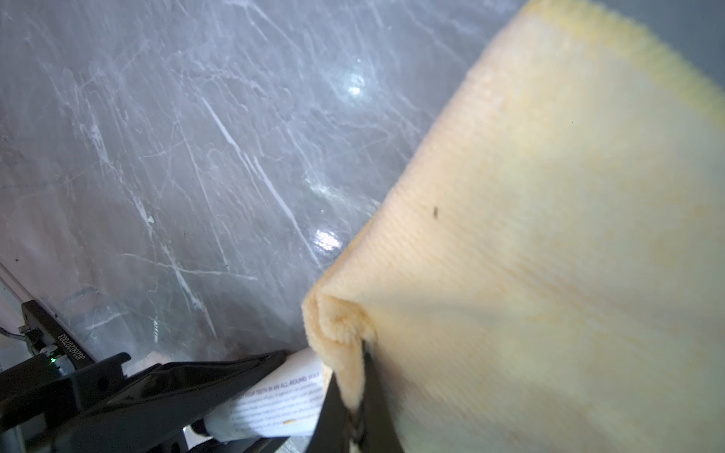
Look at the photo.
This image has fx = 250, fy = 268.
Question: Pick the farther one: the point at (85, 291) or the point at (178, 204).
Answer: point at (85, 291)

Question: Depth check: which is nearer the camera, the point at (245, 383) or the point at (167, 284)?
Answer: point at (245, 383)

Question: How far from the point at (85, 291) is the point at (178, 204) (mm)? Digits only.
Answer: 186

